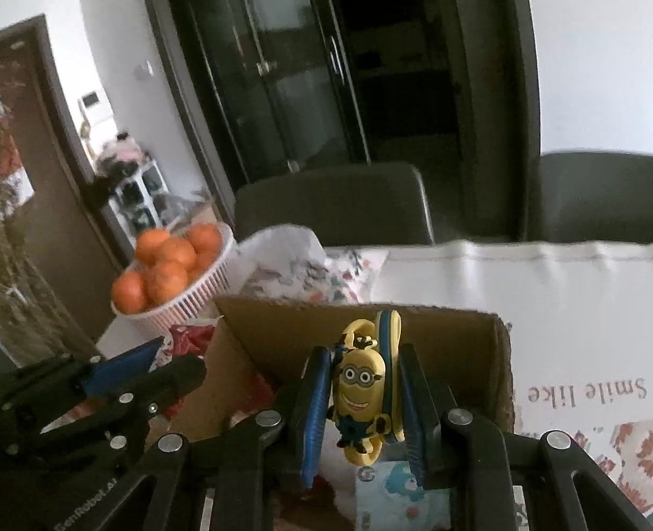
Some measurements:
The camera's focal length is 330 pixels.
The point at column 167, row 505 sits 5 cm from the camera.
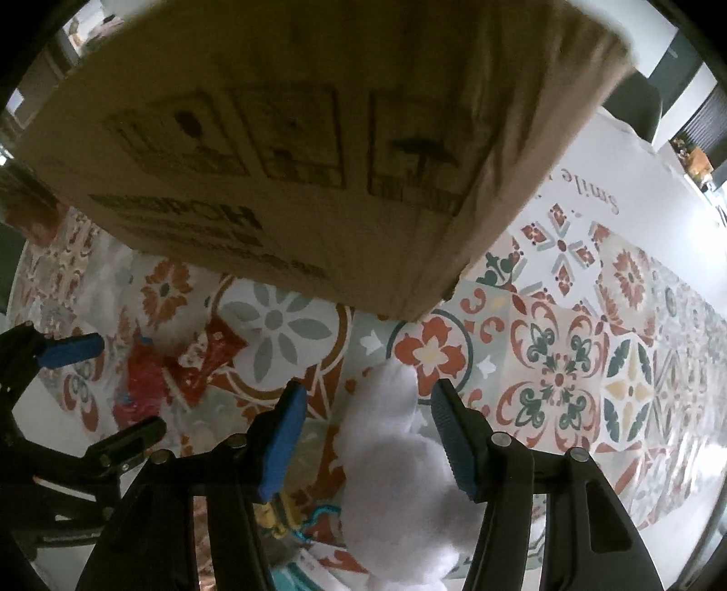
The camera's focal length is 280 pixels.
The point at column 475, row 195 sits 4 cm from the camera.
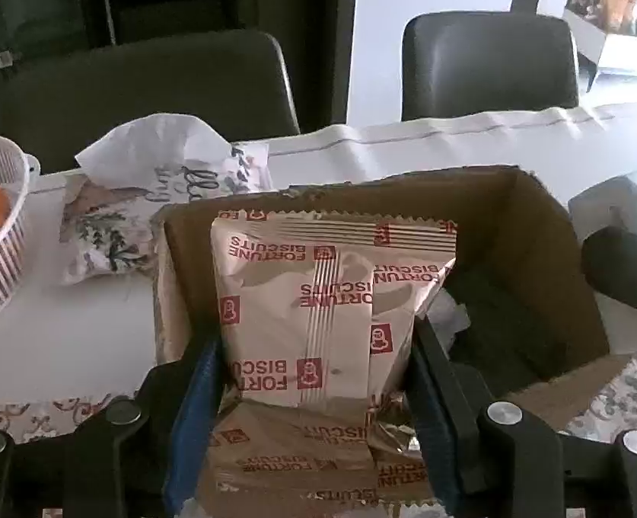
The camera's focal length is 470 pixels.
The point at column 259, row 282 sits 11 cm from the camera.
